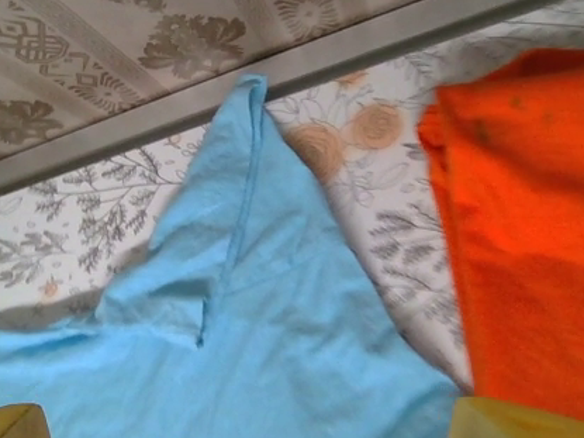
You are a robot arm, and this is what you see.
in the photo, does the blue cloth located at (239, 403) have to go down or up to get to the orange shirt located at (557, 154)? up
Would 320 millimetres of travel straight ahead put the fingertips short of the blue cloth located at (239, 403)? No
Given the blue cloth located at (239, 403), is the orange shirt located at (557, 154) left or right of it in the image? right
Would the fingertips undershoot the orange shirt located at (557, 154) if the gripper advanced 80 millimetres? Yes
